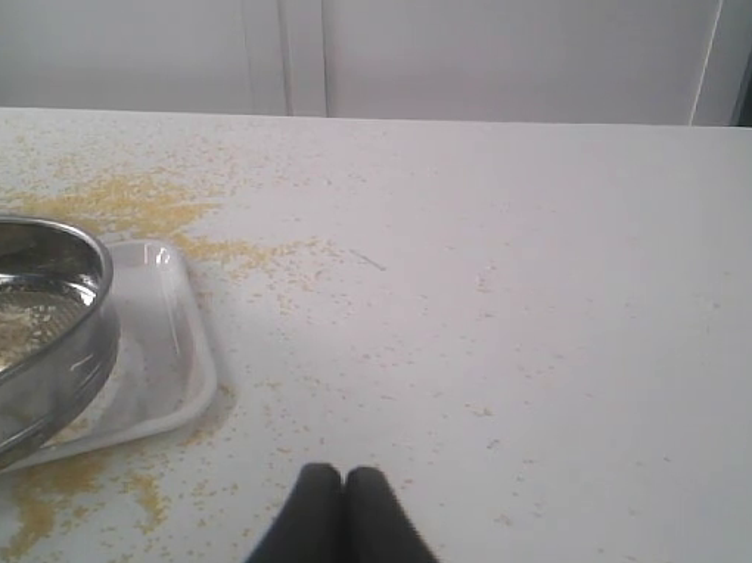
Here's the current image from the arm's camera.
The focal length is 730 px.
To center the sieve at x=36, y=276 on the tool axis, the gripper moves 185 mm to the left and 58 mm down.
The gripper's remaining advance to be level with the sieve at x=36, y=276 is 334 mm.
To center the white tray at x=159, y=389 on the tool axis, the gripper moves 95 mm to the left and 97 mm down.
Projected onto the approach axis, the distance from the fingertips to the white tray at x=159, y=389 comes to 253 mm.
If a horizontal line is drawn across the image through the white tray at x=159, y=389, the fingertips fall below it.
